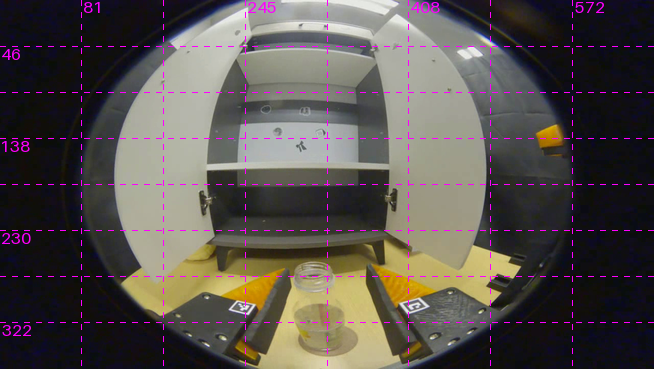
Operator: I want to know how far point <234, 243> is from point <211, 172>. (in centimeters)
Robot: 21.9 cm
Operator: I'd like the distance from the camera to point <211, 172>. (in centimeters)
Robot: 35.7 cm
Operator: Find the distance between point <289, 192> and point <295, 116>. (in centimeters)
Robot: 36.4 cm
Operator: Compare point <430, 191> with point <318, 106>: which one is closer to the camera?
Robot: point <430, 191>
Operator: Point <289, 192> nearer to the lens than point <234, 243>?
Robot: no
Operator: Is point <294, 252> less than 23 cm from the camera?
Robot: no
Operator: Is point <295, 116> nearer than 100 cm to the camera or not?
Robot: yes
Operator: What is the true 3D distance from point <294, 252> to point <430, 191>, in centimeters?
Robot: 47.4 cm
